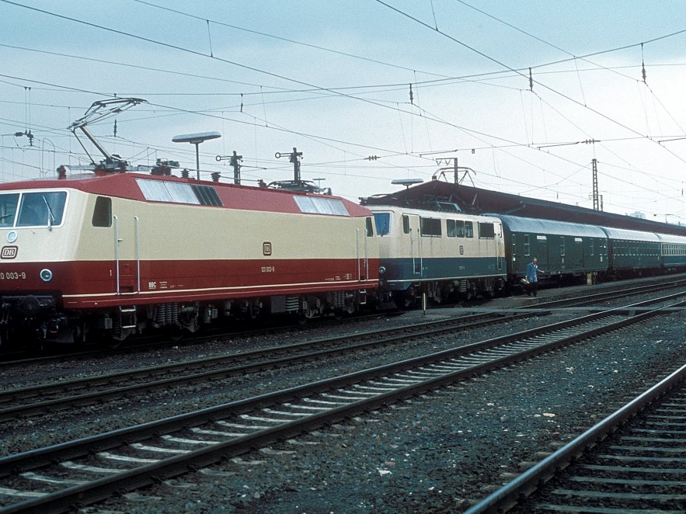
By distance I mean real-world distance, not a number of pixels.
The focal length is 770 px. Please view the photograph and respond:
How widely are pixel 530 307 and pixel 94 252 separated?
648 inches

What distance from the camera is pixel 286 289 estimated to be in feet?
65.8

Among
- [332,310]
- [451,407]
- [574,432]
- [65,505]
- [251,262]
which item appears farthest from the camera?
[332,310]

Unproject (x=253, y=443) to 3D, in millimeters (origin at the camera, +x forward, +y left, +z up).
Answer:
(7716, 895, -1873)

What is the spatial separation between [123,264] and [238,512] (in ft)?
33.9

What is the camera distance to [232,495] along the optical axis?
20.9 feet

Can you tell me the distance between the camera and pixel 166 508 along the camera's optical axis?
6010mm

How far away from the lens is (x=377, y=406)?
9.83m

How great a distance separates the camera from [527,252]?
116ft

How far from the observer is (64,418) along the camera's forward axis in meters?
9.53

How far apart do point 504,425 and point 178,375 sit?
6007mm

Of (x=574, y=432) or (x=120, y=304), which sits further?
(x=120, y=304)

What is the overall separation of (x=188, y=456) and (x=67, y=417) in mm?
3357

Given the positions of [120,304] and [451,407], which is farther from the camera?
[120,304]

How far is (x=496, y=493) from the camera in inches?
224

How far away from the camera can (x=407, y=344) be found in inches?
673

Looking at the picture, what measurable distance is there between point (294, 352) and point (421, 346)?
9.34 ft

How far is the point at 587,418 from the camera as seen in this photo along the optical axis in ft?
29.8

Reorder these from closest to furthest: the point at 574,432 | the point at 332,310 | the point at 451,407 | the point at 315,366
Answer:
the point at 574,432
the point at 451,407
the point at 315,366
the point at 332,310

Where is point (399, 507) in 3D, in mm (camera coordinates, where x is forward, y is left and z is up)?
(6046, -446, -1968)

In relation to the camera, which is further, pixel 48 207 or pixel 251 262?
pixel 251 262

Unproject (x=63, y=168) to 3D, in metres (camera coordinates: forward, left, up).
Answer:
(15.65, 5.68, 1.79)

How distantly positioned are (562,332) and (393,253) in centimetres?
755
